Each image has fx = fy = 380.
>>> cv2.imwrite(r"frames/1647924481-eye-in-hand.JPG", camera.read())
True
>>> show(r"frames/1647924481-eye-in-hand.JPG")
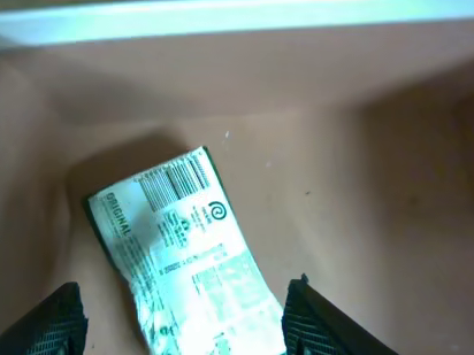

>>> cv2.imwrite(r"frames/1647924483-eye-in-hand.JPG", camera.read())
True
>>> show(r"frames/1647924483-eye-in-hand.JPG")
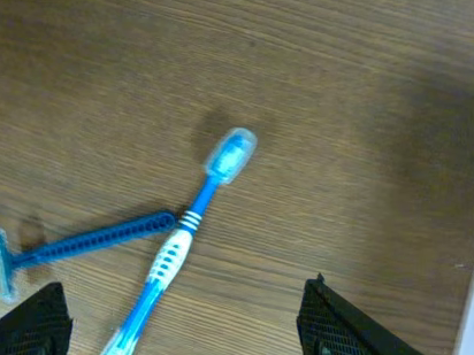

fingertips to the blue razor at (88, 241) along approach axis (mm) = 124
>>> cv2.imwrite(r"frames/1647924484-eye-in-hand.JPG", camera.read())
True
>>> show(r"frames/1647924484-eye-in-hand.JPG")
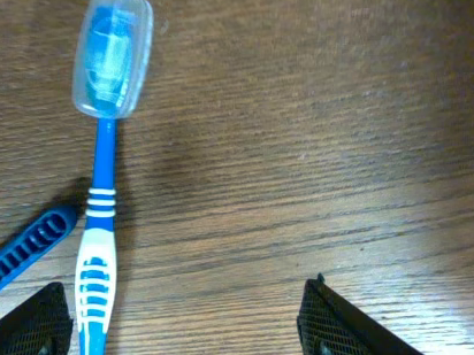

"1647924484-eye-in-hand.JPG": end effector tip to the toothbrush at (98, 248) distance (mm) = 38
